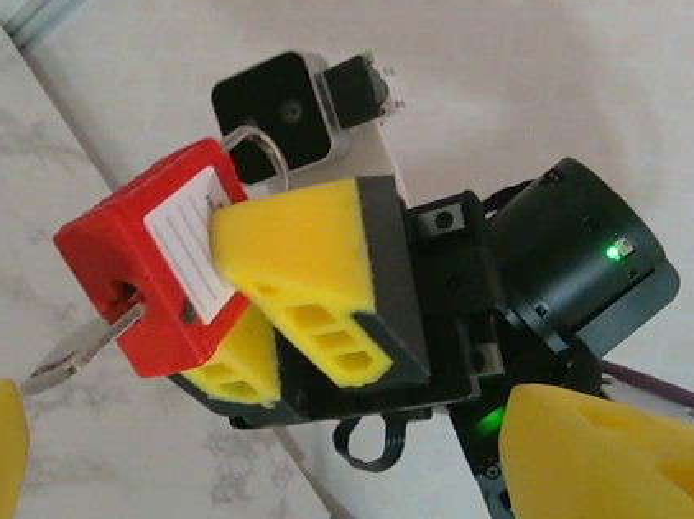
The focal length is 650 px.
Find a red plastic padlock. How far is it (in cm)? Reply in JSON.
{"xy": [137, 250], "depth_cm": 12.5}
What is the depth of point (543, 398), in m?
0.084
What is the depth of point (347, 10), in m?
0.722
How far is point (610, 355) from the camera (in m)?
0.645
